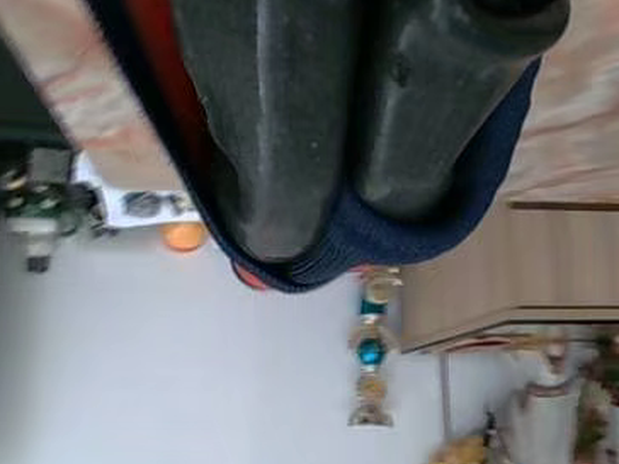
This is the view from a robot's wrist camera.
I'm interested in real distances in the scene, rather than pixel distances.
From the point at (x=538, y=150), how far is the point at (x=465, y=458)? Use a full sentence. The point at (x=465, y=458) lies at a distance from the point at (x=538, y=150) of about 93.8 cm.
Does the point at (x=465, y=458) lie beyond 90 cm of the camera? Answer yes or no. yes
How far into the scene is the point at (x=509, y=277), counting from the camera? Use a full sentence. The camera sees the point at (x=509, y=277) at a depth of 101.1 cm.
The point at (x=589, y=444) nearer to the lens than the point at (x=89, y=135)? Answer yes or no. no
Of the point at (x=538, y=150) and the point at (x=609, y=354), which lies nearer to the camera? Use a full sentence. The point at (x=538, y=150) and the point at (x=609, y=354) differ in depth, and the closer of them is the point at (x=538, y=150).
